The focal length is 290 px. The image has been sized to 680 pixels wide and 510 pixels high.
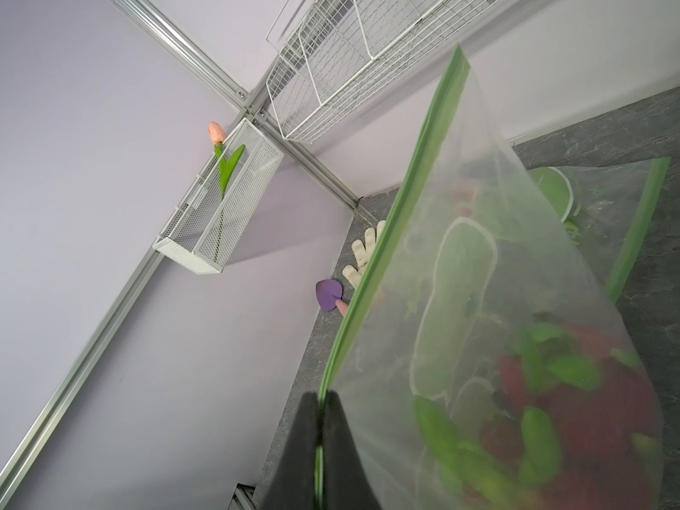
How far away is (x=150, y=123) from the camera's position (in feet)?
1.857

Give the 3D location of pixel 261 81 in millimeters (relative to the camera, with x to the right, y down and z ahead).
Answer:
(-179, -365, 621)

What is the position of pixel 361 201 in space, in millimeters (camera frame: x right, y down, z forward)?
(59, -146, 840)

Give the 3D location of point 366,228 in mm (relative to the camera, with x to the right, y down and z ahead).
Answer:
(66, -65, 753)

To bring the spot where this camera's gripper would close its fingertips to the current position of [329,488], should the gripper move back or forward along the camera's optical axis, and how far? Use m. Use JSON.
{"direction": "back", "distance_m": 0.035}

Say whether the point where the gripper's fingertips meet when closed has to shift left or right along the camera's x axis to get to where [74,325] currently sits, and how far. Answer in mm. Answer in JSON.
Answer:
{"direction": "left", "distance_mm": 454}

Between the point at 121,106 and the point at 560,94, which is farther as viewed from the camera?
the point at 121,106

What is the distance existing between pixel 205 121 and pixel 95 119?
0.695 ft

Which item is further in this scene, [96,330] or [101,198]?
[101,198]

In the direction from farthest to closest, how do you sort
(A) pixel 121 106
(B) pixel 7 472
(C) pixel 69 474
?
(A) pixel 121 106 → (C) pixel 69 474 → (B) pixel 7 472

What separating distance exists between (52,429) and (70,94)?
0.543m

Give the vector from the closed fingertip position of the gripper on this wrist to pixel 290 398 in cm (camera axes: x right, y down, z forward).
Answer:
(-10.5, 25.1, 54.4)

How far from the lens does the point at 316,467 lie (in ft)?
0.233

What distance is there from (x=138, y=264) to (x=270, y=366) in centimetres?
35.1

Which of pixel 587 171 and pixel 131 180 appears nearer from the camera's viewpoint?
pixel 587 171

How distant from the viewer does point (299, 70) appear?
0.572 metres

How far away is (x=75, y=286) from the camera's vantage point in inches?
18.29

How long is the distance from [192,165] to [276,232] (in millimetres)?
241

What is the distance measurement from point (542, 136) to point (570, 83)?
0.076 meters

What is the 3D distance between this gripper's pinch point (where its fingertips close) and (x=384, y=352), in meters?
0.029

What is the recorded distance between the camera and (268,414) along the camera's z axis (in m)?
0.649

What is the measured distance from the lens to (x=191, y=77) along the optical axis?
63.1cm

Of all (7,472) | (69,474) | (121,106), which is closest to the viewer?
(7,472)

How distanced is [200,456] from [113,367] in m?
0.239

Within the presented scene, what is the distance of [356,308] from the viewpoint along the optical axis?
88mm

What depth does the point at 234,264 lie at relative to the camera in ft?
2.122

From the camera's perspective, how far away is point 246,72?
2.081 feet
